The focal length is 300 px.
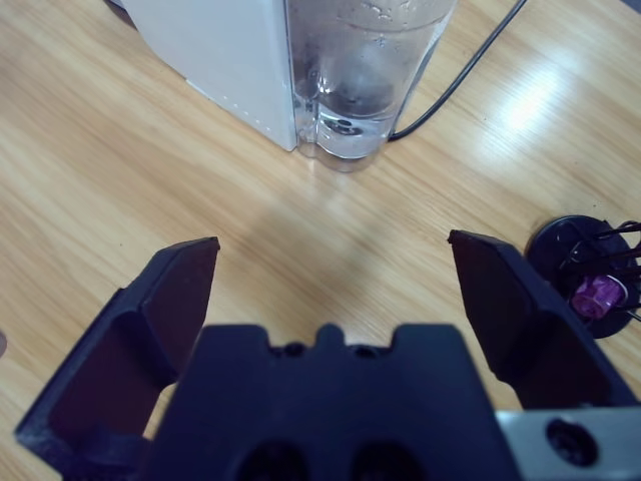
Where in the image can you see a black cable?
[461,74]

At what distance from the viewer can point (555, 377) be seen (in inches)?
2.78

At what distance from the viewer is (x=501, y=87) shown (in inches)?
11.96

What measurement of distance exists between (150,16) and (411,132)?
0.769ft

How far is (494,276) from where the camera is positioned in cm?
9.0

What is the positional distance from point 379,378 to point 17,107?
0.413 meters

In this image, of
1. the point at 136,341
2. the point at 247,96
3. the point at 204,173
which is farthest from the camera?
the point at 204,173

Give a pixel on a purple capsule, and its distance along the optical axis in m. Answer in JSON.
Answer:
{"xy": [597, 294], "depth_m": 0.225}

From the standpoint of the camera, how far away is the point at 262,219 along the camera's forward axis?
264 millimetres

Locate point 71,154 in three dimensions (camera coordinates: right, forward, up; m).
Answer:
(-0.233, 0.265, 0.091)

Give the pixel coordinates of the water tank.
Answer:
(366, 70)

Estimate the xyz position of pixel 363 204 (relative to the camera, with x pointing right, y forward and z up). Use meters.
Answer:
(0.031, 0.272, 0.046)

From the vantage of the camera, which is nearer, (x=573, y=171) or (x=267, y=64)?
(x=267, y=64)

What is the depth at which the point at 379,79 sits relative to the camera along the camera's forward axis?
0.168 meters

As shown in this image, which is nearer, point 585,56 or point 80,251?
point 80,251

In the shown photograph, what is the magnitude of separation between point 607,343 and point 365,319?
0.218 metres

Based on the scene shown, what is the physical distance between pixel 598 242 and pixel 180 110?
40.5 cm

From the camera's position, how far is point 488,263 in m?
0.094

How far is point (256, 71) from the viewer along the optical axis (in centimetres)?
19.6

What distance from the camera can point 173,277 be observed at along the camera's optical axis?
0.085 m
